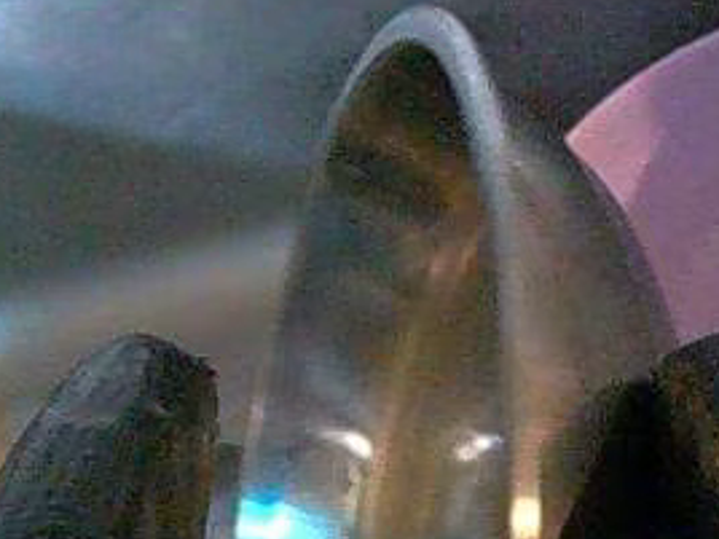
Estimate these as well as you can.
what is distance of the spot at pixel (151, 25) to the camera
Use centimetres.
~27.4 cm
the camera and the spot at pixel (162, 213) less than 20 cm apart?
no
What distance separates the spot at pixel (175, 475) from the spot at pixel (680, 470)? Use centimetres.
~4.0 cm
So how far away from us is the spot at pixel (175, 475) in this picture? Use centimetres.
~8.3 cm
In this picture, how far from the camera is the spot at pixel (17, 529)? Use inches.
~2.6 in
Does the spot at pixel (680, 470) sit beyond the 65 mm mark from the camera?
yes
